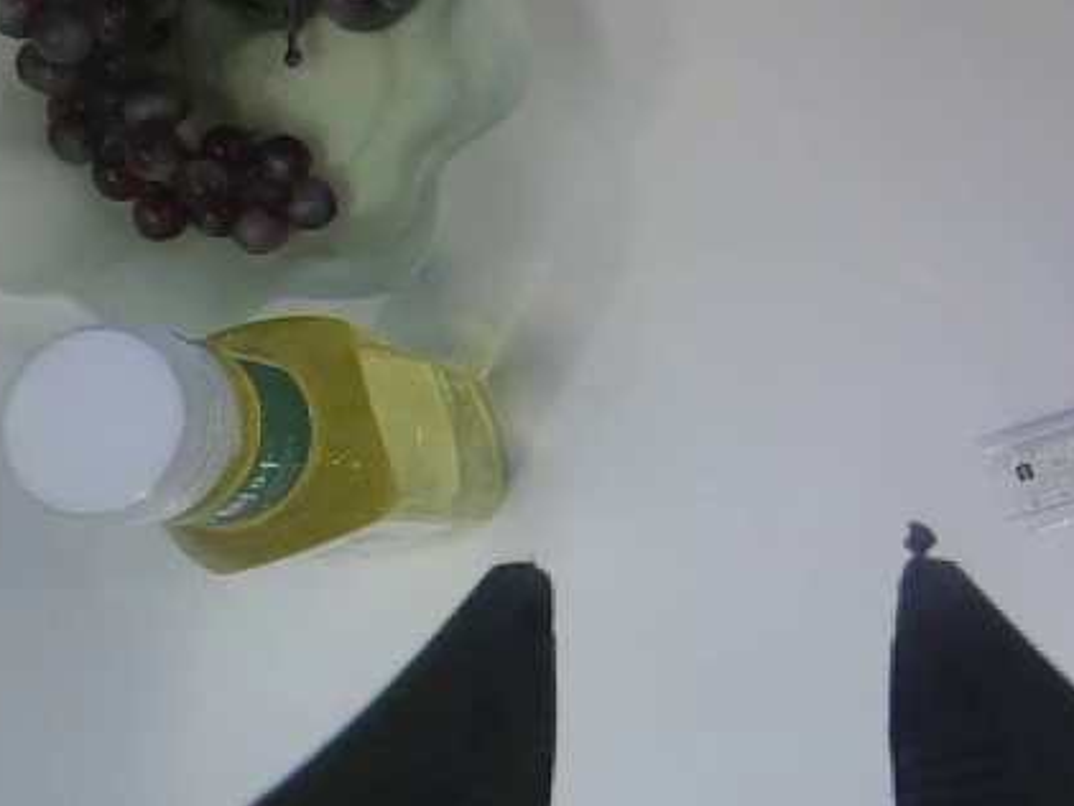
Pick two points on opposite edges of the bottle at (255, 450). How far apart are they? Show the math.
Actual size ≈ 6.0 cm
Endpoints: (249, 324), (261, 561)
Apparent size = sqrt((261 - 249)^2 + (561 - 324)^2) = 237 px
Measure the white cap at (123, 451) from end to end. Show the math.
Actual size ≈ 3.8 cm
Endpoints: (123, 327), (123, 521)
Apparent size = 521 - 327 = 194 px
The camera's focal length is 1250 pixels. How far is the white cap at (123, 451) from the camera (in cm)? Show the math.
Distance from the camera = focal length * actual size / apparent size = 1250 * 3.8 / 194 = 24.5 cm
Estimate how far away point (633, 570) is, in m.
0.44
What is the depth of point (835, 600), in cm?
43.0
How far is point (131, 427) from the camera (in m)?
0.25
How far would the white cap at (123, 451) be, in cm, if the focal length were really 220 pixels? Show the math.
Distance from the camera = focal length * actual size / apparent size = 220 * 3.8 / 194 = 4.3 cm
